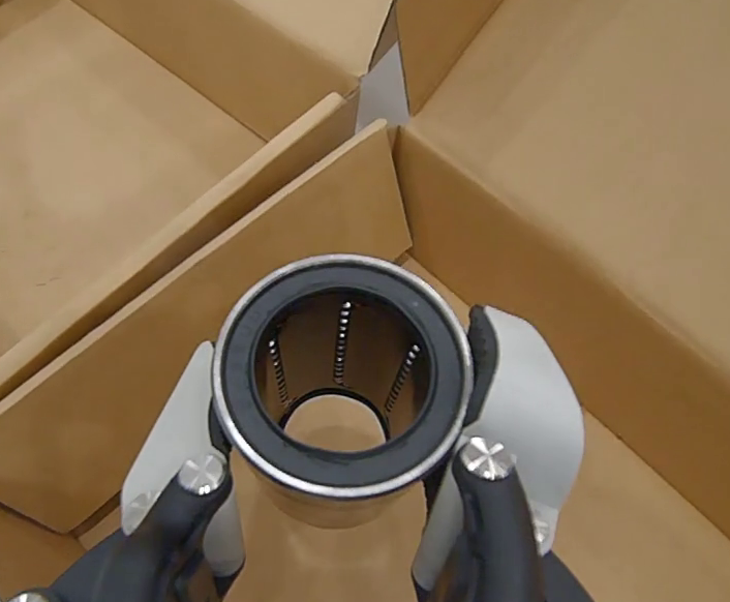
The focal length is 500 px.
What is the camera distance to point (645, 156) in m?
0.16

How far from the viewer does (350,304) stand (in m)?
0.11

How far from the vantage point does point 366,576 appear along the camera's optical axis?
0.19 metres

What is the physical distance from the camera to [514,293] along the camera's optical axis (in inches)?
7.85

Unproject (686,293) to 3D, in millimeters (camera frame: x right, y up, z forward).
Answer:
(98, 3, 156)

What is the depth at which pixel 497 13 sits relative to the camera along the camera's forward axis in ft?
0.59

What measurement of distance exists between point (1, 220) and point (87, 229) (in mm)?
52

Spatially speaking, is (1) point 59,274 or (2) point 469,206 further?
(1) point 59,274

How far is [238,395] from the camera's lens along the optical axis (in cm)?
9.4

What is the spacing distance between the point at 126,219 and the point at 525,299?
7.96 inches

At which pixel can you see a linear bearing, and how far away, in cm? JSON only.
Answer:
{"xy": [338, 475], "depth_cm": 8.7}

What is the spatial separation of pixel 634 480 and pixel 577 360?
5.6 cm

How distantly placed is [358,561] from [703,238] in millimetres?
165

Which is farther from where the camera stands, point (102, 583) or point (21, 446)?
point (21, 446)

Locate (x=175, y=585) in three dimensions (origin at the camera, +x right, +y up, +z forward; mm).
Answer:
(-29, -43, 69)

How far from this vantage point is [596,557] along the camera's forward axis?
187mm

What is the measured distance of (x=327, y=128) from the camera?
0.676 ft

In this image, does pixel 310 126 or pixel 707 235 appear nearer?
pixel 707 235
